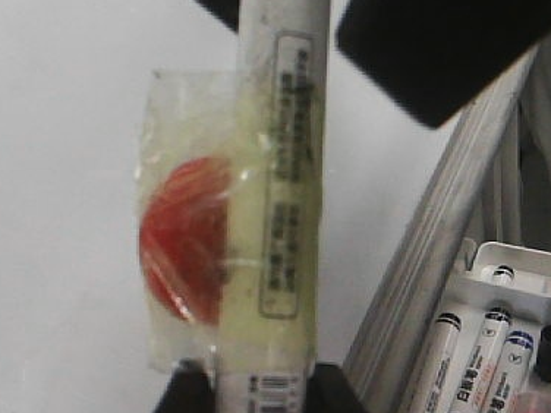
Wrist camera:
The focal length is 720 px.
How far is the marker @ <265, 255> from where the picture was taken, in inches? 4.0 inches.
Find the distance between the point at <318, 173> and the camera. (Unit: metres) 0.107 metres.
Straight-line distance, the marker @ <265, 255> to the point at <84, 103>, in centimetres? 13.5 centimetres.
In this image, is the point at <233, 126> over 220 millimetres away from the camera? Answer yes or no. No.
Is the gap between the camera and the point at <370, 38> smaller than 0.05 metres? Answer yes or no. No.
